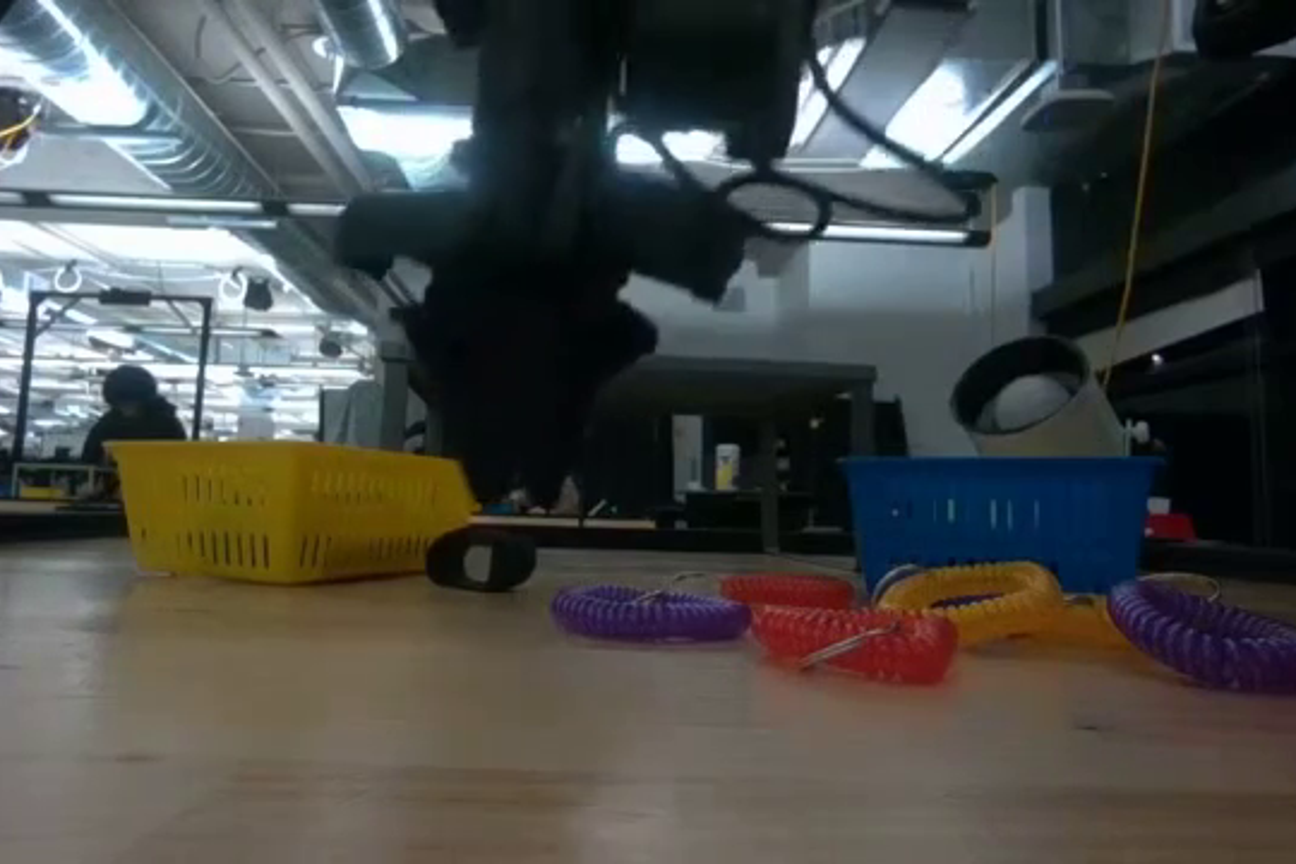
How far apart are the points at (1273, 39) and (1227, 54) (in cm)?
1.7
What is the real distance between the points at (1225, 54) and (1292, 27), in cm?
2.5
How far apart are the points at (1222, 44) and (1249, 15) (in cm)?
1.5
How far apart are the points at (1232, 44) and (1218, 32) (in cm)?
0.9
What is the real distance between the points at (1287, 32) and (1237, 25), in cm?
2.1
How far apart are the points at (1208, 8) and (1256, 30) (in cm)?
2.8
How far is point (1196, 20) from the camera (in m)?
0.37
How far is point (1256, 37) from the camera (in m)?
0.36
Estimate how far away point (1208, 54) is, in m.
0.38
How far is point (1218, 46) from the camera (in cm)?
37.3
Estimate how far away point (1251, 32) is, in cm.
36.3
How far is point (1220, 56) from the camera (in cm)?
37.7
